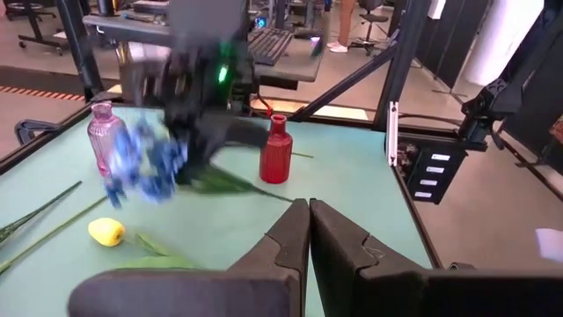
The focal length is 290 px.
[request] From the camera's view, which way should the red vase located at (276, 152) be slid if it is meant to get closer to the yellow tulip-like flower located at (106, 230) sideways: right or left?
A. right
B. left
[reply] B. left
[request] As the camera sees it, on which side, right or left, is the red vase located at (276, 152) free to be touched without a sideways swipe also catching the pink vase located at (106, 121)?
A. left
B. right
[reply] B. right
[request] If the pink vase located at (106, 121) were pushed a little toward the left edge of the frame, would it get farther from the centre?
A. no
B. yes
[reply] B. yes
